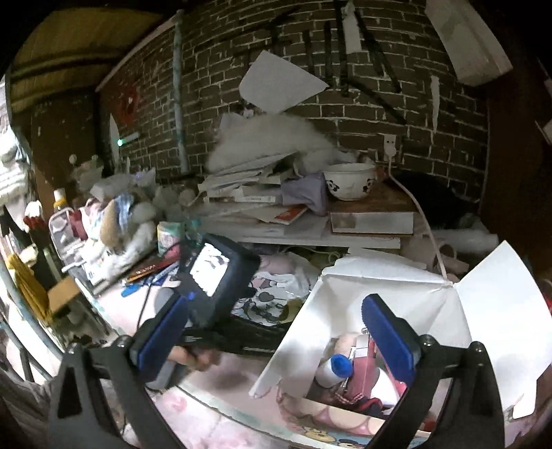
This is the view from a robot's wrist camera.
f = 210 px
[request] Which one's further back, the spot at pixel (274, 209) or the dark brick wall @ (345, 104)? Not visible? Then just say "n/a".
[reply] dark brick wall @ (345, 104)
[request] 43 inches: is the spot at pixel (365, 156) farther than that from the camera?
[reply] Nope
